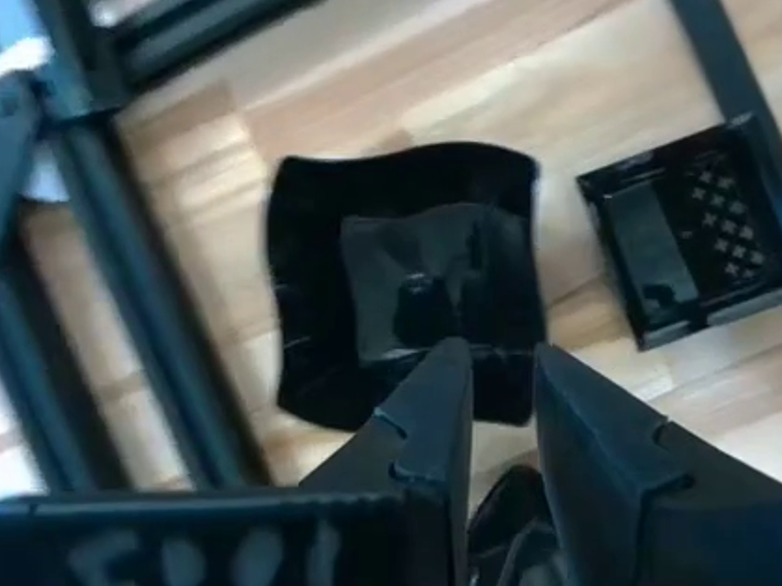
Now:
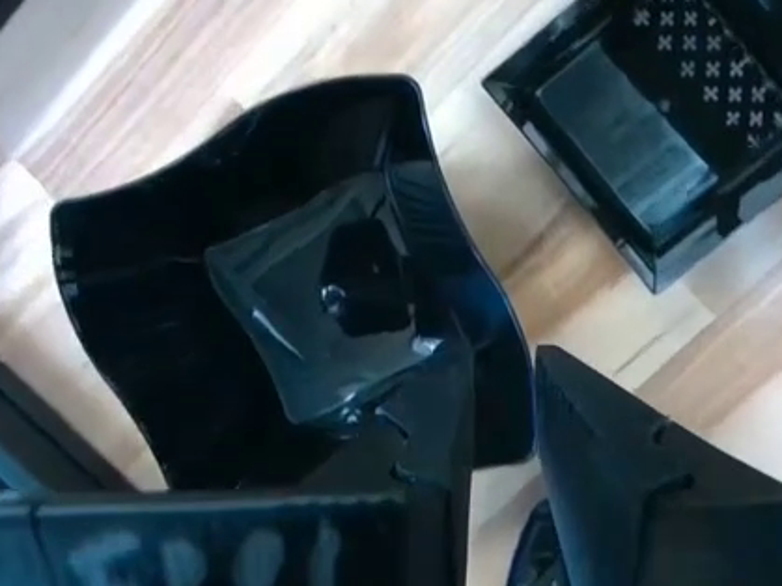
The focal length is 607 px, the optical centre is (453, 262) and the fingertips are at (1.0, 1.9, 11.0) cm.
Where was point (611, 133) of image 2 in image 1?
[642, 240]
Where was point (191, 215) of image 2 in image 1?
[353, 193]
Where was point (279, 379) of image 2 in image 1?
[360, 324]
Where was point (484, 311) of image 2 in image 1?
[526, 326]
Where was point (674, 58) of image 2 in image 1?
[702, 208]
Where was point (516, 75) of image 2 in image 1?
[595, 181]
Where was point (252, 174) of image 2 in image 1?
[404, 182]
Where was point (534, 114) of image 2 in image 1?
[599, 210]
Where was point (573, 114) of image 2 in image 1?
[623, 219]
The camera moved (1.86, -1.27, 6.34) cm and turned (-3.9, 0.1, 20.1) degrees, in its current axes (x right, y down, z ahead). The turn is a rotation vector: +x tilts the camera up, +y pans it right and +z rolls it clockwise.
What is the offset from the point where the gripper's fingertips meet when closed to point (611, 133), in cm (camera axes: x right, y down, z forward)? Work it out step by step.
In image 1: (642, 240)
Lens distortion: small
Without the rotation = (642, 240) rotated by (3.9, -0.1, -20.1) degrees = (616, 135)
Shift in x = 616 − 611 = 5 px, too small to triangulate
Depth by eye ≈ 13.8 cm
Right of the camera = (x − centre x) × depth / focal length = (611 − 453) × 13.8 / 607 = 3.6 cm
Down from the camera = (y − centre y) × depth / focal length = (133 − 262) × 13.8 / 607 = -2.9 cm
Offset = (right, down, depth) − fingertips = (3.6, -2.9, 13.8) − (1.0, 1.9, 11.0) = (2.6, -4.8, 2.8) cm
Would the fingertips close on that exact spot? no
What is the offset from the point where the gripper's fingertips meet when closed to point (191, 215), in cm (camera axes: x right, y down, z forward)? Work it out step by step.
In image 1: (353, 193)
Lens distortion: small
Without the rotation = (353, 193) rotated by (3.9, -0.1, -20.1) degrees = (326, 191)
Shift in x = 326 − 191 = 135 px
Pixels from centre = 326 − 453 = -127 px
Depth = (focal length × move right − pixels from centre × move ahead) / shift = (607 × 1.86 − (-127) × 6.34) / 135 = (1129.02 − (-805.18)) / 135 = 1934.2 / 135 = 14.3 cm
Right of the camera = (x − centre x) × depth / focal length = (191 − 453) × 14.3 / 607 = -6.2 cm
Down from the camera = (y − centre y) × depth / focal length = (215 − 262) × 14.3 / 607 = -1.1 cm
Offset = (right, down, depth) − fingertips = (-6.2, -1.1, 14.3) − (1.0, 1.9, 11.0) = (-7.2, -3.0, 3.3) cm
Would the fingertips close on that exact spot? no
